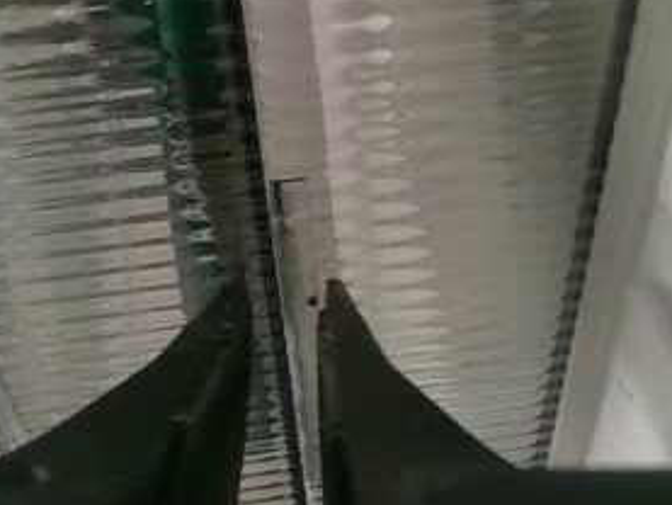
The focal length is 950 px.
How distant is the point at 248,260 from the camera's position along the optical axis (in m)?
0.153

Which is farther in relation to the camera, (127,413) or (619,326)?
(619,326)

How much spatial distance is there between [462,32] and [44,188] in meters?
0.064

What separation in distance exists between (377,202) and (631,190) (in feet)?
0.128

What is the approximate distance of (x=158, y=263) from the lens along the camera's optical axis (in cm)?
15.1

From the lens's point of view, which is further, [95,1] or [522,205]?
[522,205]

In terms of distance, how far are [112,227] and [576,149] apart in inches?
2.84

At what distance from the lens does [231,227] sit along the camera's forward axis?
147 millimetres

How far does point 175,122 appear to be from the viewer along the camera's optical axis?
0.435ft

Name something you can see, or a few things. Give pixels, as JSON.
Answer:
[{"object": "narrow slit", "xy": [280, 307]}]

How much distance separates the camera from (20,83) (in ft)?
0.409

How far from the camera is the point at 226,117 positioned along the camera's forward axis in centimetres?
13.3

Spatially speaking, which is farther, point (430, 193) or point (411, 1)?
point (430, 193)

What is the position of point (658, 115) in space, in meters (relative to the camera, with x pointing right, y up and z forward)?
(0.045, 0.019, 0.133)

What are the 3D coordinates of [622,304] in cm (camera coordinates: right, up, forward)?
(4.9, -0.9, 16.3)

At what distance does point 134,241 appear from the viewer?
147 millimetres

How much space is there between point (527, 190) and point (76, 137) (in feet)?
0.229

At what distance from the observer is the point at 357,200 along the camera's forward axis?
148 millimetres
